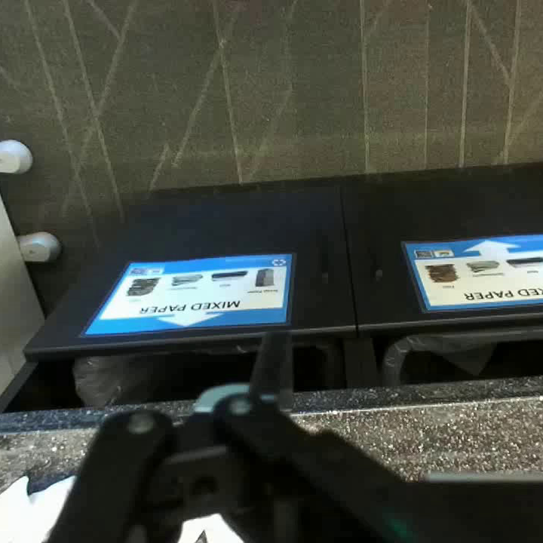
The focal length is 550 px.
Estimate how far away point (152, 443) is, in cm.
10.1
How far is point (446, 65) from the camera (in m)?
1.21
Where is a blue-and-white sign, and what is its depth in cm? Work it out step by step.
Pixel: (204, 292)
Opposite edges: (107, 299), (289, 287)
Span in the image = sqrt((289 - 107)**2 + (299 - 287)**2) = 182 px
True span ~ 27.9 cm
Depth = focal length * true span / span in the image = 550 * 27.9 / 182 = 84.3 cm
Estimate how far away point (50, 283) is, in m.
1.46
